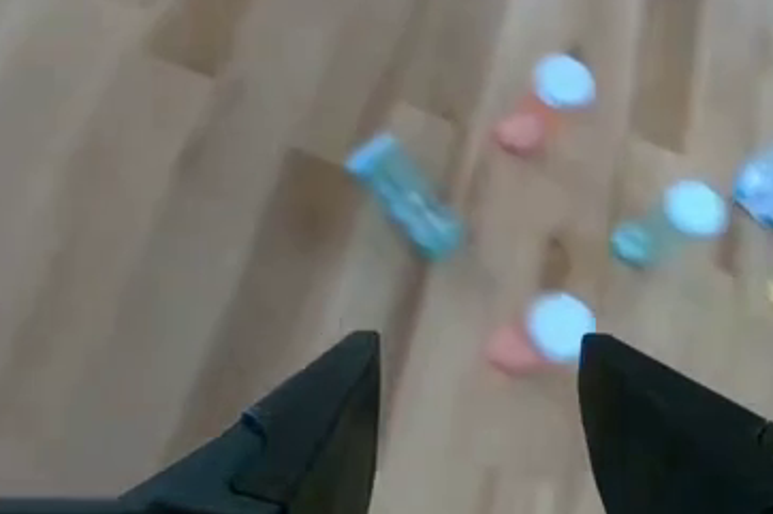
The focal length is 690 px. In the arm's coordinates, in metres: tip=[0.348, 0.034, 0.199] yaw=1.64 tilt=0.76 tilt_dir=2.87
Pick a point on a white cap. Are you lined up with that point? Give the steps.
White cap: at (560, 323)
Spot straight below the gripper: (305, 458)
Offset right in the picture ~ 0.095 m
Offset up in the picture ~ 0.053 m
Picture right, in the arm's axes = (cos(yaw), sin(yaw)) = (cos(1.64), sin(1.64)) = (-0.069, 0.998)
Picture up, in the arm's axes = (-sin(yaw), cos(yaw)) = (-0.998, -0.069)
Move = offset right * picture right + offset up * picture up = 0.095 * (-0.069, 0.998) + 0.053 * (-0.998, -0.069) = (-0.059, 0.091) m
Target = tip + move = (0.348, 0.034) + (-0.059, 0.091) = (0.289, 0.125) m
Distance to move = sqrt((-0.059)**2 + 0.091**2) = 0.108 m
Lined up (within 0.02 m)? 0.108 >= 0.02, so no
